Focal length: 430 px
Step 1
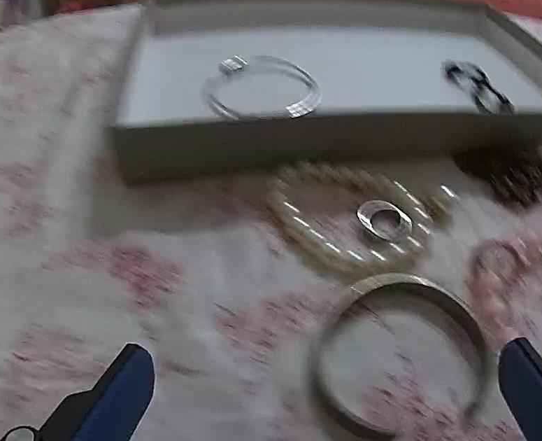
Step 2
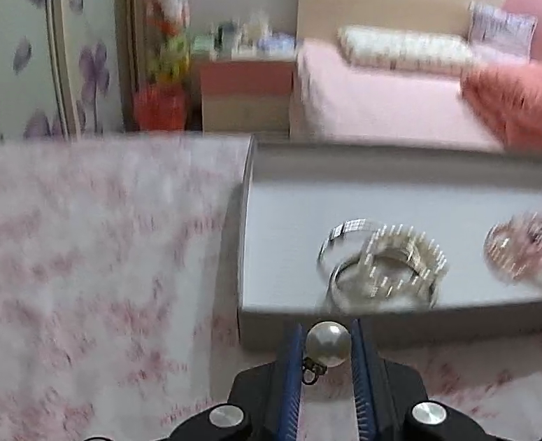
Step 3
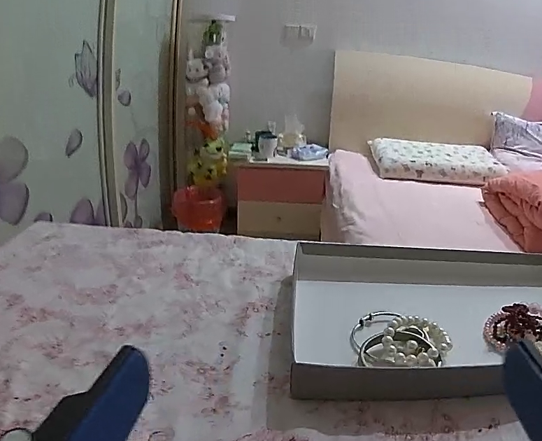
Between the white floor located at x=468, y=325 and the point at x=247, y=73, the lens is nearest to the white floor located at x=468, y=325.
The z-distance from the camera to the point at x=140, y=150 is 193.6 centimeters.
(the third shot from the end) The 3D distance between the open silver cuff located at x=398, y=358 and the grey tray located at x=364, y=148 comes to 10.8 centimeters.
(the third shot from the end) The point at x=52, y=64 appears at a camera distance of 30.2 centimeters.
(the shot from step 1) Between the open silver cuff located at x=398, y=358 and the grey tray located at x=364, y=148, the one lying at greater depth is the grey tray.
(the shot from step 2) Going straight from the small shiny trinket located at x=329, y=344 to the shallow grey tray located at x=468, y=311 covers 13.0 centimeters.
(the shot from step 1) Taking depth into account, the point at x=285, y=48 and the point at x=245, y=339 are 23.6 centimeters apart.
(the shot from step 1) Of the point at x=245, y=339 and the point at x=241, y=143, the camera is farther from the point at x=241, y=143.
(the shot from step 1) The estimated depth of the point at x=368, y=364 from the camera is 14.4 centimeters.
